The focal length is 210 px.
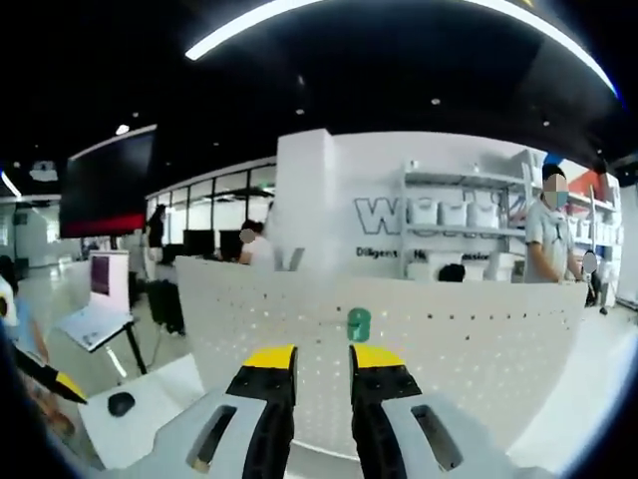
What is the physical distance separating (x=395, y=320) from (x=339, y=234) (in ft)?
8.59

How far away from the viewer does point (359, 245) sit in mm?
2726

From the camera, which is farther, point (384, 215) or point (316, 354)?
point (384, 215)

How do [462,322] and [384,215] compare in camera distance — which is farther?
[384,215]

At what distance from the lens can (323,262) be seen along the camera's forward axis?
2.65 m

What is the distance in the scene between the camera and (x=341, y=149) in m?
2.72

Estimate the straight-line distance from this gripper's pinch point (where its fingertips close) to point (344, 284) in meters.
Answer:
0.10

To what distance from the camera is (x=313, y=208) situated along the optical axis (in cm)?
262.7

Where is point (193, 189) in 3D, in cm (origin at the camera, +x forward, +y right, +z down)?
(444.2, -322.2, -145.0)

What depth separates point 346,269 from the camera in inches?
110.61

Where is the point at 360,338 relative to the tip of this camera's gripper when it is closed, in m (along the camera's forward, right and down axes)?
(0.100, 0.033, 0.051)

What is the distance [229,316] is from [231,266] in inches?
3.37

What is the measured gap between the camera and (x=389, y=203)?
8.379ft

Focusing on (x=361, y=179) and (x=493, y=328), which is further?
(x=361, y=179)

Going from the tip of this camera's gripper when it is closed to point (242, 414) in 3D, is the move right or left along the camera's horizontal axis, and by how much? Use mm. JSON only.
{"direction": "left", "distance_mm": 35}

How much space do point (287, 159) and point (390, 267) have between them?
78.79 inches

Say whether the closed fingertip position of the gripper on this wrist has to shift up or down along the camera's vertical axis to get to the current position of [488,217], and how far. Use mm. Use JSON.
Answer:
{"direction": "up", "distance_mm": 355}

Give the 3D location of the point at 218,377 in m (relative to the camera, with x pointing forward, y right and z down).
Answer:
(0.347, -0.221, 0.278)

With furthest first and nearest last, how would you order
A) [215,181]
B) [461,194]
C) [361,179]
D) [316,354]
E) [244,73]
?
[215,181] → [361,179] → [461,194] → [244,73] → [316,354]

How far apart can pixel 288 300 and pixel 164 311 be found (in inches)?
106.01

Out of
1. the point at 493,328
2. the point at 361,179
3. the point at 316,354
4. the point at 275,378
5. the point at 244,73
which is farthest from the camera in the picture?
the point at 361,179

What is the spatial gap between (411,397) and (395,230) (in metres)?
2.66

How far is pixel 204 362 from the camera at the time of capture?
1.183 ft

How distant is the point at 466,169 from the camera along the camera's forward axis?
83.86 inches

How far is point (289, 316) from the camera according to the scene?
0.26 m

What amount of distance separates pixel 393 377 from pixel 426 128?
2.99 m

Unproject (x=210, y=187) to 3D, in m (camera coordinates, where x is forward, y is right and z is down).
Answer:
(4.213, -2.555, -1.370)
